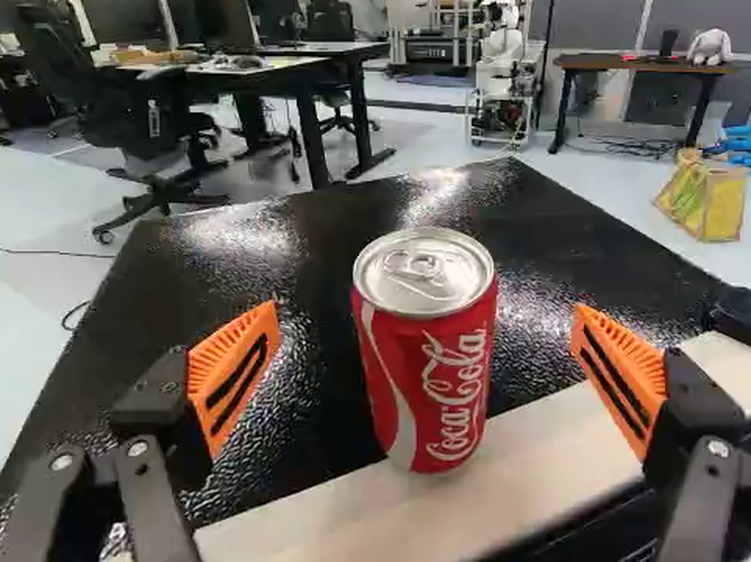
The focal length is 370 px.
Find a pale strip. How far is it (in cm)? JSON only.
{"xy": [286, 548], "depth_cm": 15.4}
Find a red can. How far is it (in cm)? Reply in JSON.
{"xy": [448, 391], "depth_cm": 14.2}
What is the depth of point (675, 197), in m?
1.942
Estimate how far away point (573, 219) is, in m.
0.381
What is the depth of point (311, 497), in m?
0.170
